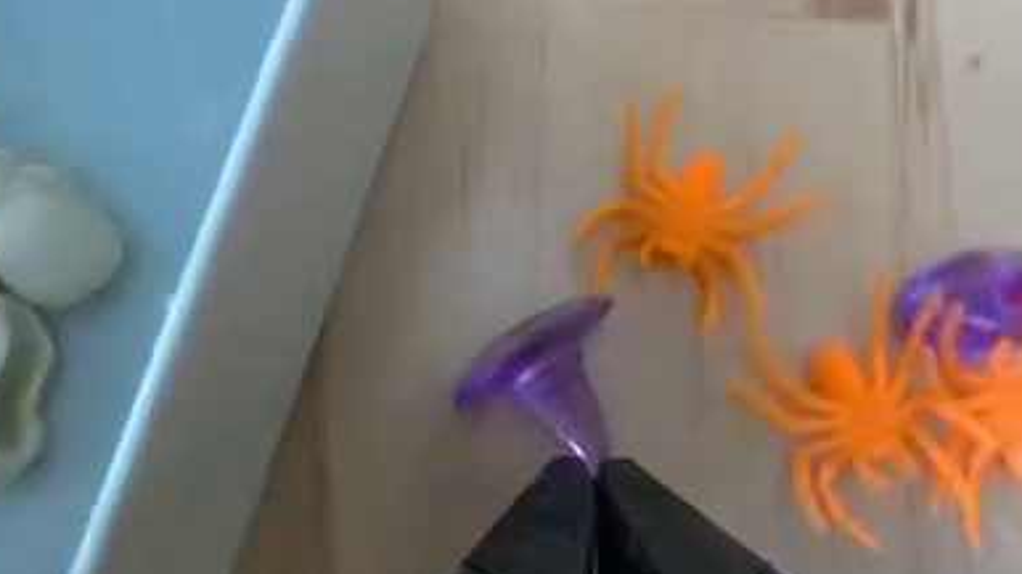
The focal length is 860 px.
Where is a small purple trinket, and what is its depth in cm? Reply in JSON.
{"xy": [541, 366], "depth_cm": 11.3}
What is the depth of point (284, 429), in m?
0.112
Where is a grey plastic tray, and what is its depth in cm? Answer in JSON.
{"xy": [236, 321], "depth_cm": 7.3}
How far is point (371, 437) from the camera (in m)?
0.115
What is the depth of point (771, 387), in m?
0.117
